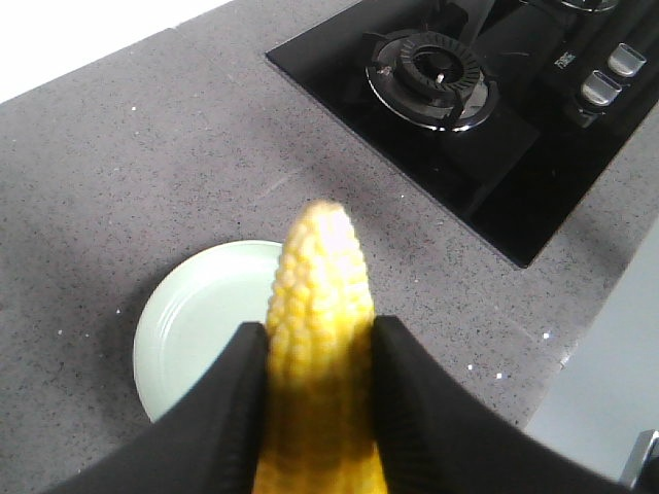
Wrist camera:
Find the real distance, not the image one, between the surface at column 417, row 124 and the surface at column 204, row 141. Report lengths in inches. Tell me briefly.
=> About 10.2 inches apart.
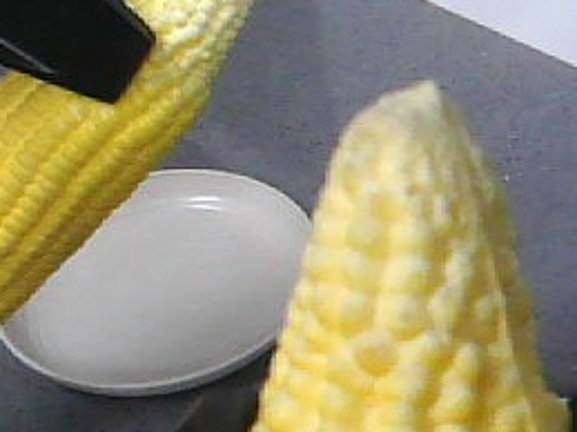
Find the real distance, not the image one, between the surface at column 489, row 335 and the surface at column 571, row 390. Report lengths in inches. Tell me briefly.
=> About 21.8 inches apart.
